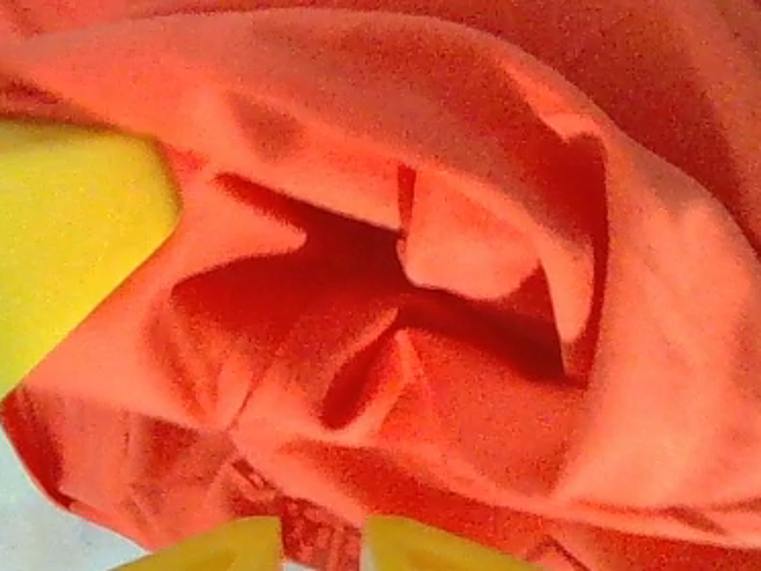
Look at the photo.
The bunched cloth @ x=521, y=70 appears at a camera distance of 4.1in.
In the photo, the bunched cloth @ x=521, y=70 is found to the right of the gripper.
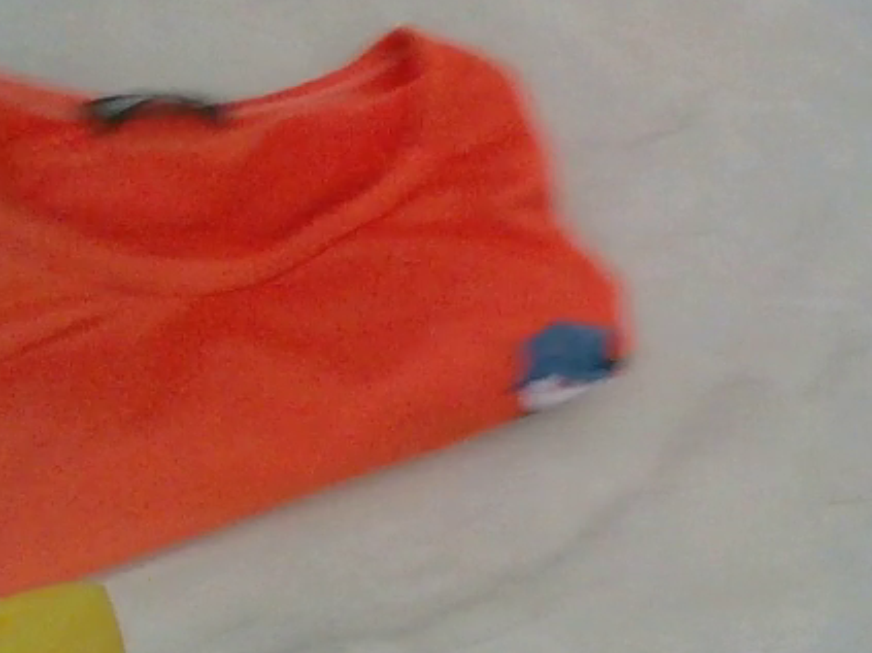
The inside-out t-shirt @ x=219, y=338 appears at a camera distance of 10.5in.
In the photo, the inside-out t-shirt @ x=219, y=338 is found to the left of the gripper.
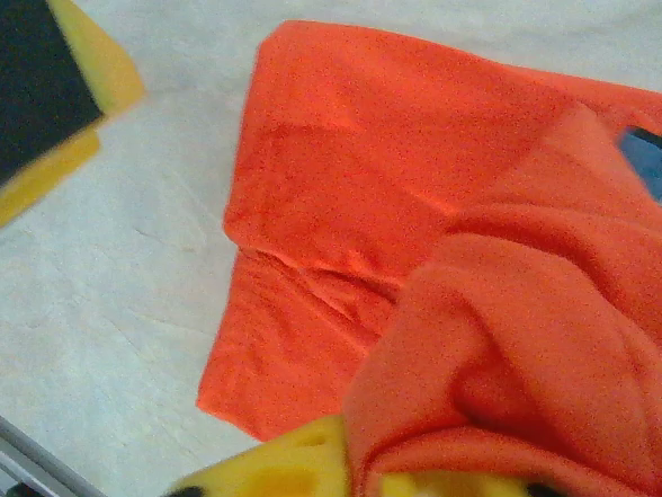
The cloth @ x=473, y=338 appears at a camera distance of 3.0in.
In the photo, the cloth @ x=473, y=338 is found to the right of the gripper.
